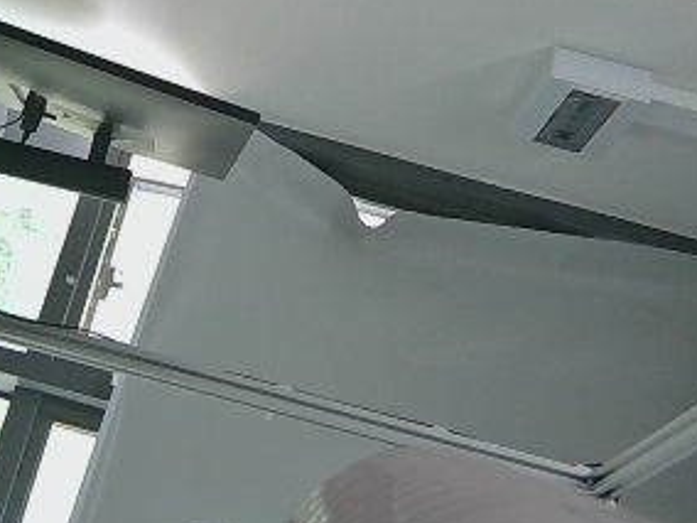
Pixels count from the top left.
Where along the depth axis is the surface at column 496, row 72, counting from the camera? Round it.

9 ft

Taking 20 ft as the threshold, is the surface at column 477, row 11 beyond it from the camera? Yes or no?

no

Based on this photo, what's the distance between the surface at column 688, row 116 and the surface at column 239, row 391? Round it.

6 ft

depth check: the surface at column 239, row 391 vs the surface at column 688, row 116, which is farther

the surface at column 688, row 116

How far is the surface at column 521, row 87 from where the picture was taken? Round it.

9 ft

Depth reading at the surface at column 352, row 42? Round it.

9 ft

